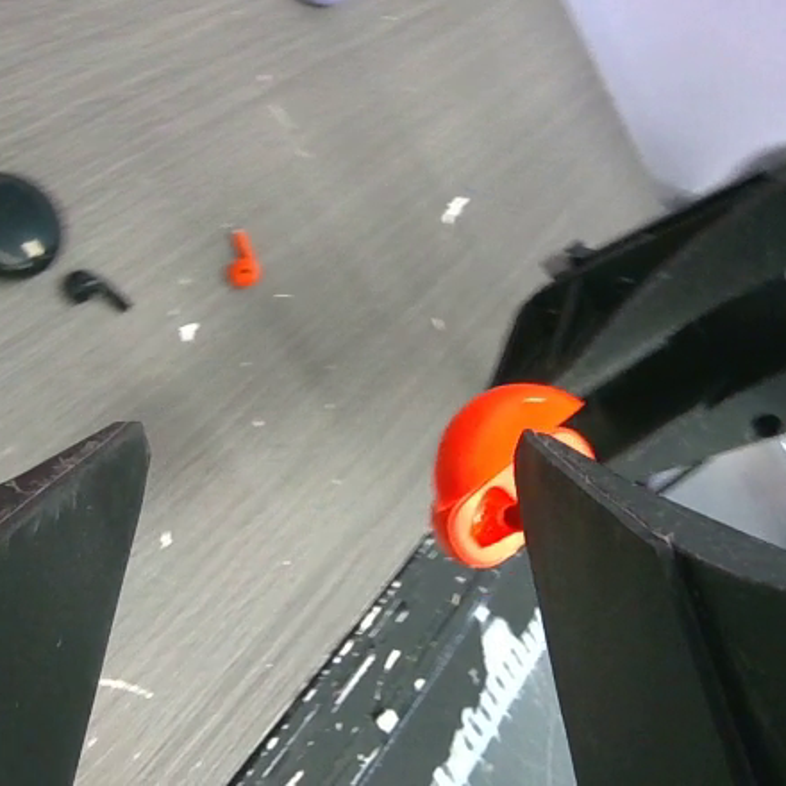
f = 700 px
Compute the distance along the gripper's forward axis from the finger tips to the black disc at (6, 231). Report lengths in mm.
about 154 mm
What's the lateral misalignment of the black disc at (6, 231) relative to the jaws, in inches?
left: 5.6 in
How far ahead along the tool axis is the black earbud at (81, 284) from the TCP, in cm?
about 15.5 cm
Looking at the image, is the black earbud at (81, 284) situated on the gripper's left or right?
left
